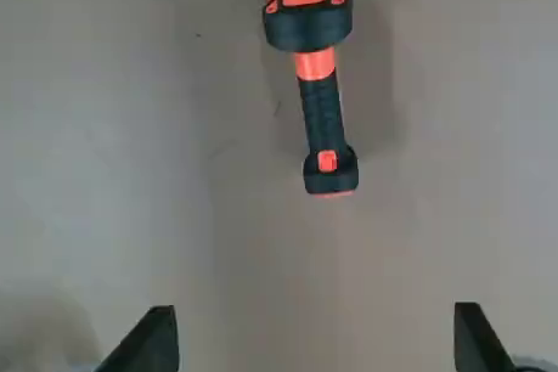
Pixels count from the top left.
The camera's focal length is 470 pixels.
| end effector approach distance the orange-and-black scanner @ x=308, y=11 | 7.9in |
| L/R offset from the jaws to the orange-and-black scanner @ x=308, y=11 | left: 0.8in |
| Aim at the orange-and-black scanner @ x=308, y=11 image vertical direction | up |
